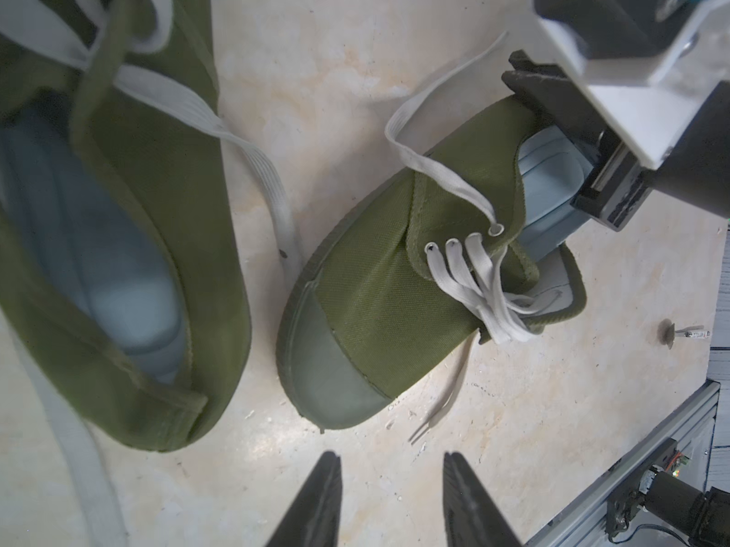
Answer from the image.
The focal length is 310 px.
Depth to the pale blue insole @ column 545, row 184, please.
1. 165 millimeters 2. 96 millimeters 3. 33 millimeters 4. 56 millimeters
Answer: 1. 165 millimeters
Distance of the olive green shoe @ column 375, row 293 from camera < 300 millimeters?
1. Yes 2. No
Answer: 1. Yes
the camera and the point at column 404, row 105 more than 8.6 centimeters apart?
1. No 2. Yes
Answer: 2. Yes
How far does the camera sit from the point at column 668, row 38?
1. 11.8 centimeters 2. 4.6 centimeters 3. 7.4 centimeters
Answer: 3. 7.4 centimeters
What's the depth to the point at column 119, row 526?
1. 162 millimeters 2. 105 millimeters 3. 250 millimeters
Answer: 1. 162 millimeters
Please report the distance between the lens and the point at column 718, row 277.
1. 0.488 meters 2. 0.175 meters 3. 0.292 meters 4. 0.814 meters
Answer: 1. 0.488 meters
